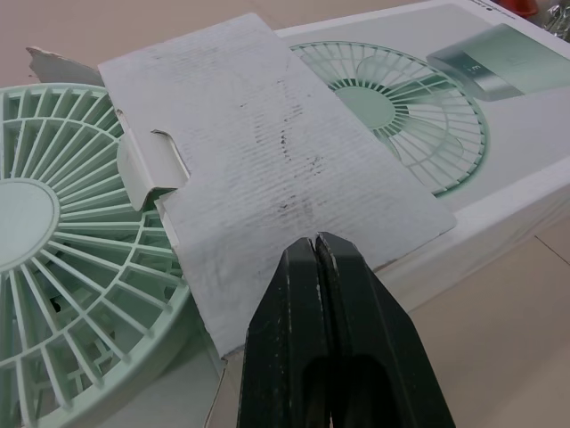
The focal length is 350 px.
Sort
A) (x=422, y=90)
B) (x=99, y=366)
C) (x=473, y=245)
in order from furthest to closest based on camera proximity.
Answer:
(x=422, y=90) > (x=473, y=245) > (x=99, y=366)

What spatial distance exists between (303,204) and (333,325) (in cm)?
5.0

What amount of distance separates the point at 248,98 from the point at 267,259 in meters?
0.068

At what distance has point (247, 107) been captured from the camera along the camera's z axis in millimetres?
132

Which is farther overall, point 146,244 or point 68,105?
point 68,105

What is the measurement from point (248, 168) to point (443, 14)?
0.603ft

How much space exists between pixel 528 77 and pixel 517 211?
0.089m

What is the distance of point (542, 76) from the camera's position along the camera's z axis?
6.68 inches

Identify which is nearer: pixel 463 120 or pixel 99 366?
pixel 99 366

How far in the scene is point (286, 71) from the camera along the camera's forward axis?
14.4 centimetres

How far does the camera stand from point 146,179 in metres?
0.103

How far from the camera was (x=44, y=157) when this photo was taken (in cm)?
12.2

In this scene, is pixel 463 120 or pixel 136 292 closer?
pixel 136 292

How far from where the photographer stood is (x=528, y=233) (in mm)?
160

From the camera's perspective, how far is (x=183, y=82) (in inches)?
5.36

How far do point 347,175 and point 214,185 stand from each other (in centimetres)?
4.4

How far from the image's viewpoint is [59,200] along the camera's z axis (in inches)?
4.43

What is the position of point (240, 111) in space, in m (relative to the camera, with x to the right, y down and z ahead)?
(-0.018, -0.039, 0.130)

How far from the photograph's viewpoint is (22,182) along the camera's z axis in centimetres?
11.4

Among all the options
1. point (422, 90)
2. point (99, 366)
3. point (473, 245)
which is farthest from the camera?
point (422, 90)

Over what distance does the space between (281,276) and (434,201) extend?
62 mm

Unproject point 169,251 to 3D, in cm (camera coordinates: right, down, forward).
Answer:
(-3.5, 1.1, 10.4)

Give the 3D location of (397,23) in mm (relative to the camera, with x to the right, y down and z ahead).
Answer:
(65, -113, 202)
